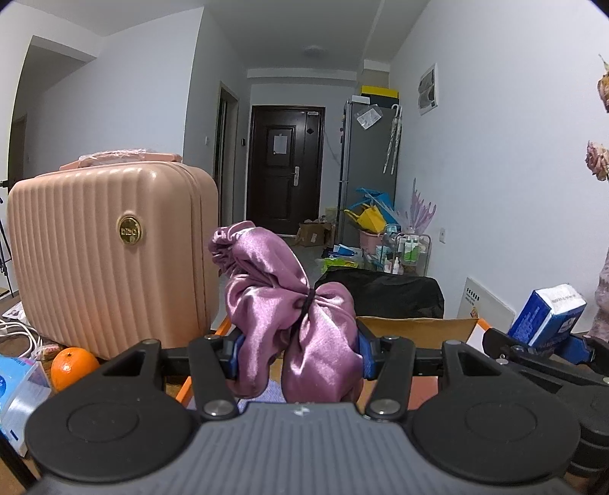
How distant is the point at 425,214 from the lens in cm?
188.6

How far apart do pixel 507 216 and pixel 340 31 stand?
281.7cm

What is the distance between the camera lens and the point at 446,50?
1.32 meters

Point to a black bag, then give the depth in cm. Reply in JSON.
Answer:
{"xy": [392, 297], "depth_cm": 101.8}

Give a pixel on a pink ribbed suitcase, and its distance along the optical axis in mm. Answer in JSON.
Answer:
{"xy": [110, 259], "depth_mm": 234}

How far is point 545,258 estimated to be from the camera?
70.2cm

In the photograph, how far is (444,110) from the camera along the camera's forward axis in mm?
1505

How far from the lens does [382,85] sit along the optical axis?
2984mm

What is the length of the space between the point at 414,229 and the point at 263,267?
7.037 ft

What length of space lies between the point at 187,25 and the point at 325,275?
271.1 cm

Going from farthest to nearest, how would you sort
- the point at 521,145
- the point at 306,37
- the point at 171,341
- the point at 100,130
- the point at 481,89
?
the point at 306,37 → the point at 100,130 → the point at 481,89 → the point at 521,145 → the point at 171,341

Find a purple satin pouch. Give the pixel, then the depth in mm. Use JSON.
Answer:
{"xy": [289, 316], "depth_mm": 119}

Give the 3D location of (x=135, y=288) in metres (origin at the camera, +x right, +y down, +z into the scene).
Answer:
(-0.163, 0.033, 0.241)

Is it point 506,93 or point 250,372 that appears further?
point 506,93

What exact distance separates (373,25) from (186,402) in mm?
3175

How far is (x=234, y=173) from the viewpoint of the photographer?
372.8cm

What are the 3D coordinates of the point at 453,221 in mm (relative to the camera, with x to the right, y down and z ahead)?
(856, -193, 1456)

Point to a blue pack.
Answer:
(19,385)

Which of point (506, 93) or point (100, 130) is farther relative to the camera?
point (100, 130)

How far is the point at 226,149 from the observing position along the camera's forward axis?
359.4 centimetres

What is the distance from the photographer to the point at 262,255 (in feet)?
0.42
